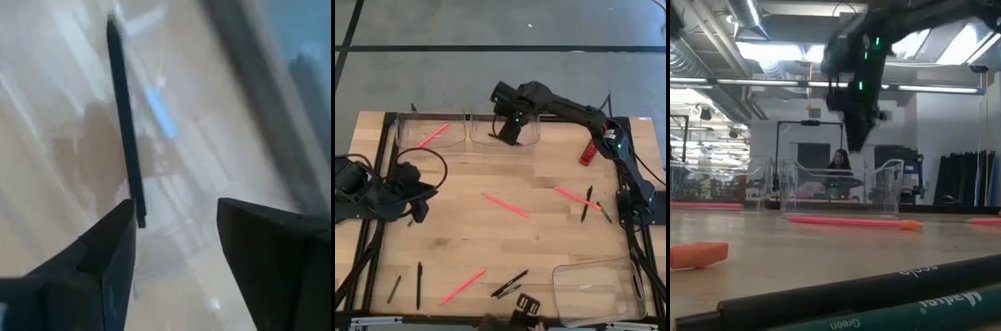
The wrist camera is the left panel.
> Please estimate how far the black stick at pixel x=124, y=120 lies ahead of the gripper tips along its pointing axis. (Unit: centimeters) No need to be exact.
12 cm
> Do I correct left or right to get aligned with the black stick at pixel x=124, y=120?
left
